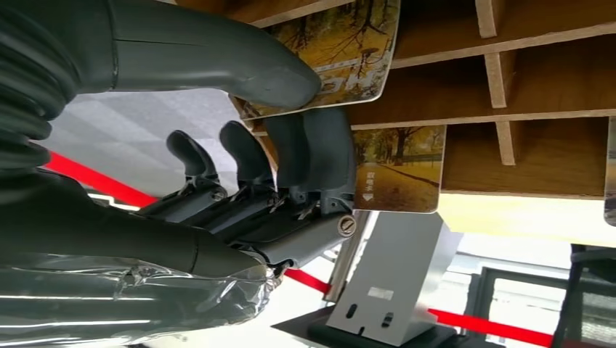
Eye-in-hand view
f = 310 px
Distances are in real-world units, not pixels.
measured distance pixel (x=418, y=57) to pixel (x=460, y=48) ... 0.013 m.
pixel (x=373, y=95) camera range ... 0.108 m.
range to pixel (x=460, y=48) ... 0.097 m.
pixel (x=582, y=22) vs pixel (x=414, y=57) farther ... Pixel (x=414, y=57).
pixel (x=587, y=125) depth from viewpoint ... 0.122 m.
